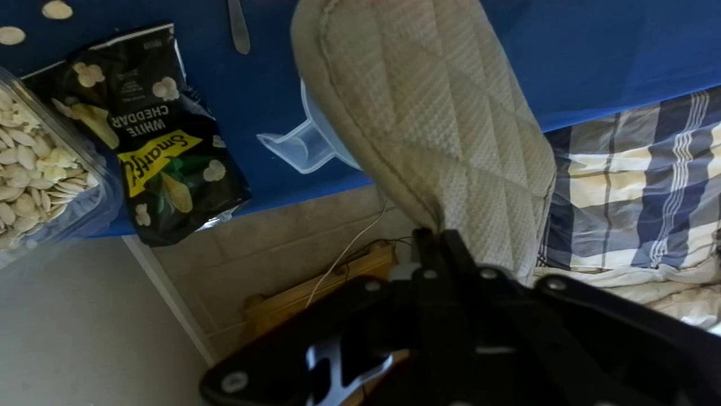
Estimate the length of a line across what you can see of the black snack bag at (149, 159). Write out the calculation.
Real size ≈ 16.8 cm
Edges: (95, 46), (186, 236)
Size in the image = sqrt((186 - 95)^2 + (236 - 46)^2) = 211 px
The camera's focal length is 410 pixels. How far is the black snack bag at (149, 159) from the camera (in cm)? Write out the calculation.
Distance = focal length * real size / size in the image = 410 * 16.8 / 211 = 32.6 cm
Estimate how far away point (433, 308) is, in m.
0.103
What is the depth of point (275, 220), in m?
1.514
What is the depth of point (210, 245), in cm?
148.9
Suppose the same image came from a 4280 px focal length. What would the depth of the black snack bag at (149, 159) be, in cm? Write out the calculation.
Distance = focal length * real size / size in the image = 4280 * 16.8 / 211 = 340.8 cm
